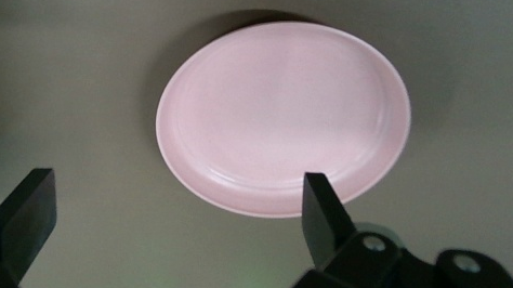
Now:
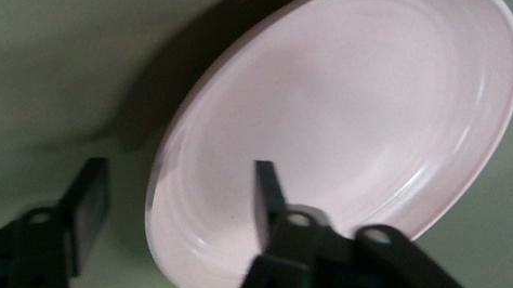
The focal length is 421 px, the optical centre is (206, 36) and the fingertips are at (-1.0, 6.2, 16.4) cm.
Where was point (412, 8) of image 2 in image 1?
[348, 57]
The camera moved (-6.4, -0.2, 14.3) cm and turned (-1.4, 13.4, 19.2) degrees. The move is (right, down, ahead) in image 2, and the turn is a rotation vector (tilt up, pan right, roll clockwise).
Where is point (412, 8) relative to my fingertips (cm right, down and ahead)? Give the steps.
Match in image 1: (348, 57)
Lens distortion: small
Corrected for the turn = (348, 57) rotated by (1.4, -13.4, -19.2) degrees = (244, 16)
Parallax in x = 244 - 412 = -168 px
Pixels from centre = 244 - 206 = 38 px
Depth = (focal length × move right - pixels from centre × move ahead) / parallax = (421 × (-6.4) - 38 × 14.3) / (-168) = (-2694.4 - 543.4) / (-168) = -3237.8 / (-168) = 19.3 cm
Right of the camera = (x - centre x) × depth / focal length = (412 - 206) × 19.3 / 421 = 9.4 cm
Down from the camera = (y - centre y) × depth / focal length = (8 - 36) × 19.3 / 421 = -1.3 cm
From the fingertips = (right, down, depth) - fingertips = (9.4, -1.3, 19.3) - (-1.0, 6.2, 16.4) = (10.4, -7.5, 2.9) cm
Between the fingers? no
